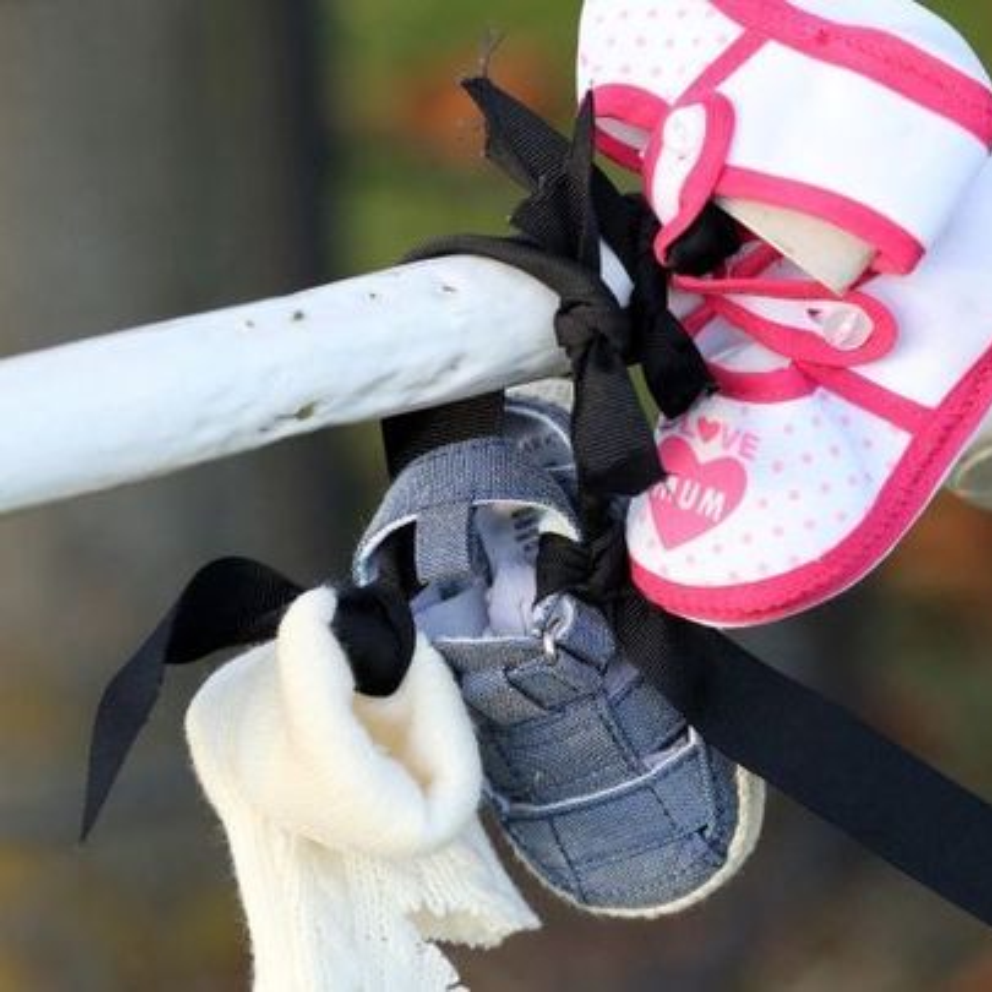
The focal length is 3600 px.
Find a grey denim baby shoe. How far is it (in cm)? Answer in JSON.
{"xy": [557, 682], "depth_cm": 67.8}
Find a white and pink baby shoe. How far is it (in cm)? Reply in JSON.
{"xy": [829, 417], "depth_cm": 66.3}
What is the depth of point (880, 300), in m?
0.660
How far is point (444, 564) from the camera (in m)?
0.663
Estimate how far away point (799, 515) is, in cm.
65.2
